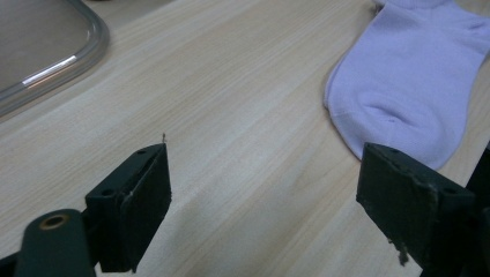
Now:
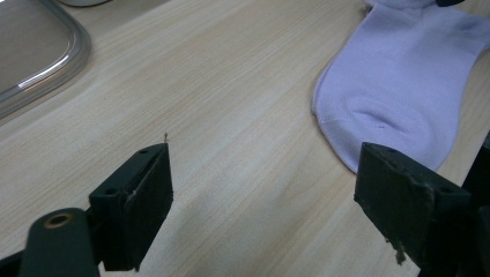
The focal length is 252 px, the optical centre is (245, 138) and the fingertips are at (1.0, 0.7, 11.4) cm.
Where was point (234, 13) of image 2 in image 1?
[247, 9]
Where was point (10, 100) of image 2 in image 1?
[32, 88]
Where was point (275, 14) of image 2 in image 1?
[288, 11]
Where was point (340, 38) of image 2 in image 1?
[351, 35]
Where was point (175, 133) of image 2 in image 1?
[190, 123]
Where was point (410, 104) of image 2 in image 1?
[420, 100]
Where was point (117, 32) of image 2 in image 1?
[135, 25]
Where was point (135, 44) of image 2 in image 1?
[153, 36]
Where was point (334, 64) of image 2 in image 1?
[346, 59]
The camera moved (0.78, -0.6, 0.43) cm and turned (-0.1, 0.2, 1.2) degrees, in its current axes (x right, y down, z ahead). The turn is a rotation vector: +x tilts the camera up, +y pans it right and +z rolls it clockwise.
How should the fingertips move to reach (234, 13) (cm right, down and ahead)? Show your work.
In image 1: (247, 9)
Lens distortion: small
Corrected for the turn = (247, 9) rotated by (0.1, -0.2, -1.2) degrees = (243, 8)
Shift in x = 243 - 234 = 9 px, too small to triangulate
Estimated depth ~ 20.1 cm
Right of the camera = (x - centre x) * depth / focal length = (234 - 245) * 20.1 / 252 = -0.9 cm
Down from the camera = (y - centre y) * depth / focal length = (13 - 138) * 20.1 / 252 = -10.0 cm
Offset = (right, down, depth) - fingertips = (-0.9, -10.0, 20.1) - (1.0, 0.7, 11.4) = (-1.9, -10.7, 8.7) cm
Between the fingers? no
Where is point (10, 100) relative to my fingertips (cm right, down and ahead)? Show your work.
In image 1: (32, 88)
Lens distortion: small
Corrected for the turn = (32, 88) rotated by (0.1, -0.2, -1.2) degrees = (29, 92)
Shift in x = 29 - 10 = 19 px
Pixels from centre = 29 - 245 = -216 px
Depth = (focal length * move right - pixels from centre * move ahead) / shift = (252 * 0.78 - (-216) * 0.43) / 19 = (196.56 - (-92.88)) / 19 = 289.44 / 19 = 15.2 cm
Right of the camera = (x - centre x) * depth / focal length = (10 - 245) * 15.2 / 252 = -14.2 cm
Down from the camera = (y - centre y) * depth / focal length = (100 - 138) * 15.2 / 252 = -2.3 cm
Offset = (right, down, depth) - fingertips = (-14.2, -2.3, 15.2) - (1.0, 0.7, 11.4) = (-15.2, -3.0, 3.8) cm
Between the fingers? no
